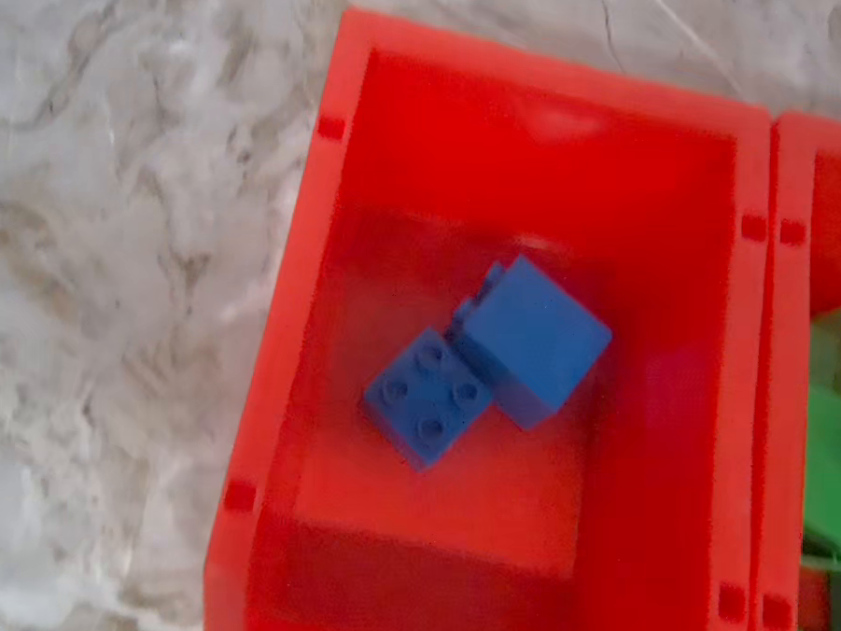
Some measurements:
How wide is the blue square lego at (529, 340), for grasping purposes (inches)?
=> 1.6 inches or so.
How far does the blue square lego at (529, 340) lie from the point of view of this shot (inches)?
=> Roughly 7.8 inches from the viewpoint.
